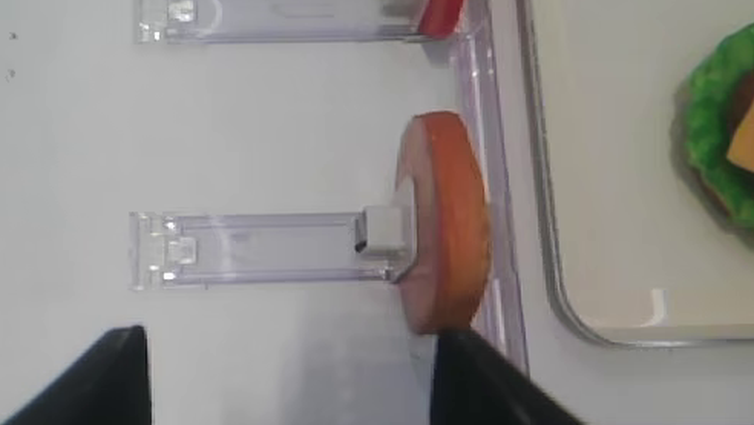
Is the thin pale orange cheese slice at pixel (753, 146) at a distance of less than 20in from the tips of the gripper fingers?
yes

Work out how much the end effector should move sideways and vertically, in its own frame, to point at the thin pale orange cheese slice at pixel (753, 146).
right by 8.2in, down by 1.5in

